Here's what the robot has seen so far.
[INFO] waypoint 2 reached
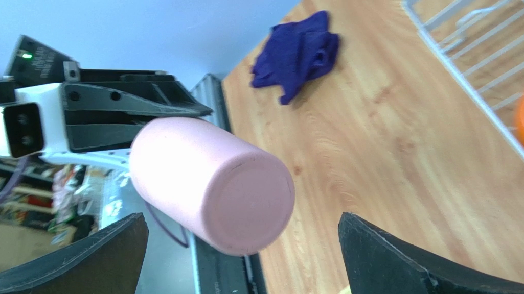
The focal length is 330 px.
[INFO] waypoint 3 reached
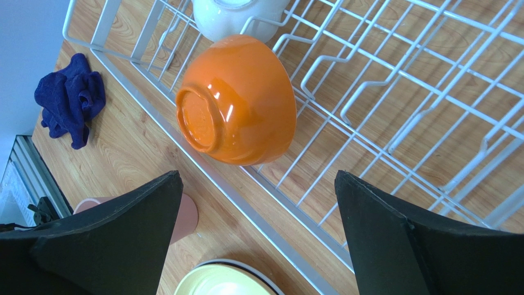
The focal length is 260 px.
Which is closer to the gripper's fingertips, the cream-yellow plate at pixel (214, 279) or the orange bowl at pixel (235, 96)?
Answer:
the orange bowl
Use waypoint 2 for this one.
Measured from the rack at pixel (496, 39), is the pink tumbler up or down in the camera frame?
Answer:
down
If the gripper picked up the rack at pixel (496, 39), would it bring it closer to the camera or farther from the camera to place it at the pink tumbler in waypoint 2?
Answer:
closer
